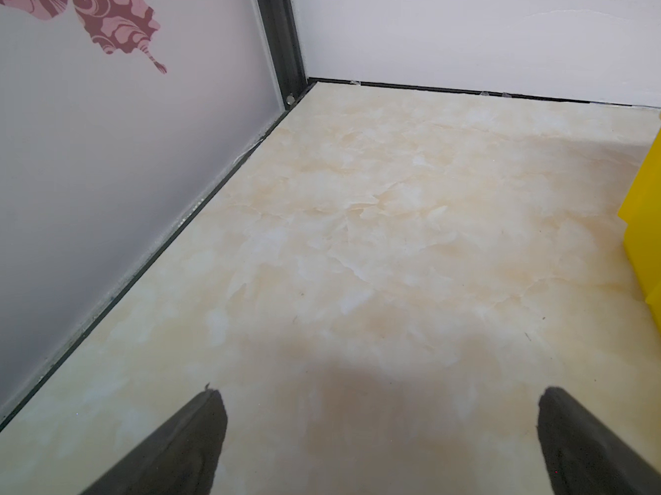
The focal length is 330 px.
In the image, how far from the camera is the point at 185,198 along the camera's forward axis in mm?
369

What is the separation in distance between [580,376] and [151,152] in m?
0.365

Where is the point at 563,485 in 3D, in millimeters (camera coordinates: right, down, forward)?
(58, 55, 80)

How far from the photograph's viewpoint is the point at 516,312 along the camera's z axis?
0.637 ft

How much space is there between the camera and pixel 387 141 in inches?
12.96

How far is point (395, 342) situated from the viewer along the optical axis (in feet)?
0.647

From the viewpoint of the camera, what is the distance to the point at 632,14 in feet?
0.941

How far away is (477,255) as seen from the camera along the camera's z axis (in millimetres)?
225

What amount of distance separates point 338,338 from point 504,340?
0.098 m

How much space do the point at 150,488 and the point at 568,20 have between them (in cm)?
46.5

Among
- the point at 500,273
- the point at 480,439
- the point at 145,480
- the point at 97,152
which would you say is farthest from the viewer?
the point at 97,152

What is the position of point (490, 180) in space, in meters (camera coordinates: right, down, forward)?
(0.140, -0.055, 0.272)

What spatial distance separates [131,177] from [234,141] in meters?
0.130

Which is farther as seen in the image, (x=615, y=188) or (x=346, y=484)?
(x=615, y=188)

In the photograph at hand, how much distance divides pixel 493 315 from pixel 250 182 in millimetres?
231

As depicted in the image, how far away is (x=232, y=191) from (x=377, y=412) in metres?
0.217

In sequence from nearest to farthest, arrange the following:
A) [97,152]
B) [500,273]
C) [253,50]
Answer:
[500,273], [97,152], [253,50]

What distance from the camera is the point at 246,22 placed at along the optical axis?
39.5cm

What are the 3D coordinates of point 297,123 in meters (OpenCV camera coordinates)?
(-0.035, -0.132, 0.377)

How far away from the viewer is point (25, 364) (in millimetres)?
278

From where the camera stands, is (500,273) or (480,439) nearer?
(480,439)

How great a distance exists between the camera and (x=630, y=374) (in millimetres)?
160

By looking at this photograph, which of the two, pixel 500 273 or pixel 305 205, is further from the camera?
pixel 305 205
